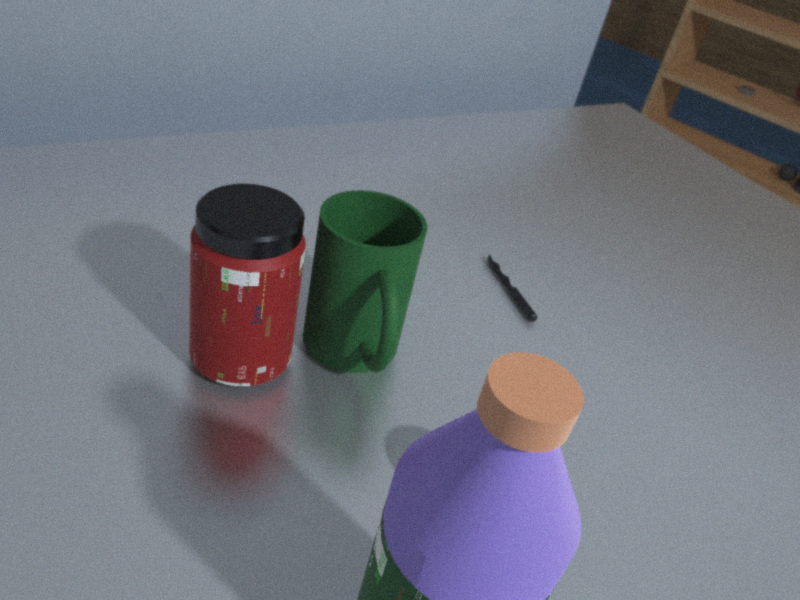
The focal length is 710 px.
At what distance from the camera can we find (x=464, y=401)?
470mm

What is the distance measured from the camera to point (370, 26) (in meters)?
0.83

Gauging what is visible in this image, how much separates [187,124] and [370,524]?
0.56m

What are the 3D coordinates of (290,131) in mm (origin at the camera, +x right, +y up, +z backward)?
(-114, 176, -735)

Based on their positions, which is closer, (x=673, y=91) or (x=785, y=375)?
(x=785, y=375)

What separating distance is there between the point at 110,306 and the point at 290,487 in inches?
7.43

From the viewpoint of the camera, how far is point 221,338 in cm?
41.1

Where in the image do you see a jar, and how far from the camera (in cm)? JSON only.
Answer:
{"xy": [245, 283], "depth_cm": 38.6}

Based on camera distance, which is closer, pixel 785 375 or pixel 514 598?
pixel 514 598

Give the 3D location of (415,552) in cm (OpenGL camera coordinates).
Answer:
(0.5, -8.2, -22.9)

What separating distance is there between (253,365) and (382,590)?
20.0cm

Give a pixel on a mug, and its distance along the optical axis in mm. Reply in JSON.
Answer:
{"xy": [361, 278], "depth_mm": 423}

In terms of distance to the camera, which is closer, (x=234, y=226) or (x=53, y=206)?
(x=234, y=226)

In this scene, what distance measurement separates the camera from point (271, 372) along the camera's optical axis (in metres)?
0.44

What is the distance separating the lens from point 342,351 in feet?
1.51

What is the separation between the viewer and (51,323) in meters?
0.45

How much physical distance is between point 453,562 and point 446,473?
27 mm

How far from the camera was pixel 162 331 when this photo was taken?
0.47m

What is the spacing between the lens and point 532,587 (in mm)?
225
